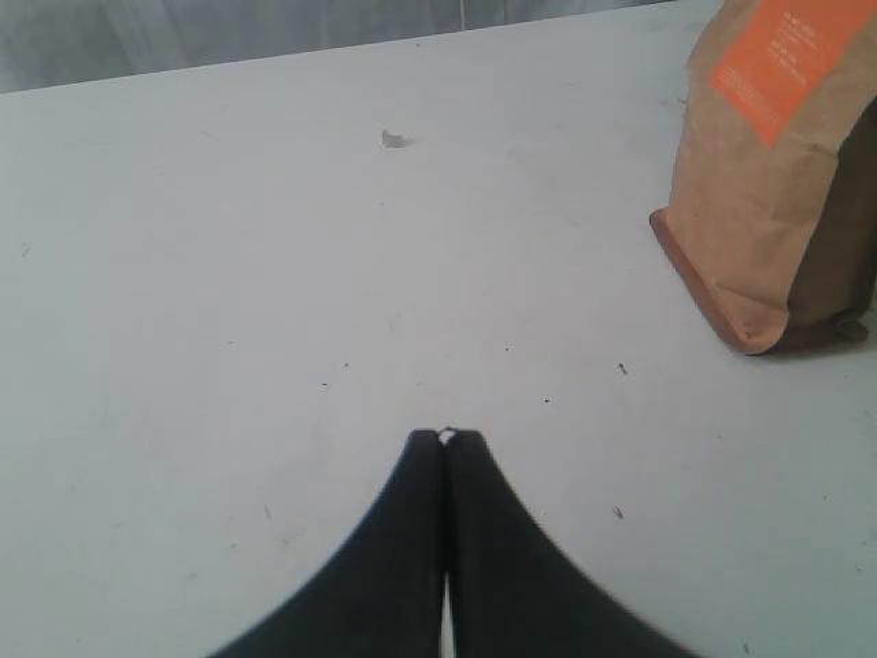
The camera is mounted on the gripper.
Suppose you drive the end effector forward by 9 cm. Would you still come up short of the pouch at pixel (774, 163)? yep
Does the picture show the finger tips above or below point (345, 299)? below
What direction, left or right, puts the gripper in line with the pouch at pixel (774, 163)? right
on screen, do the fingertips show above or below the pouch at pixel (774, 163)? below
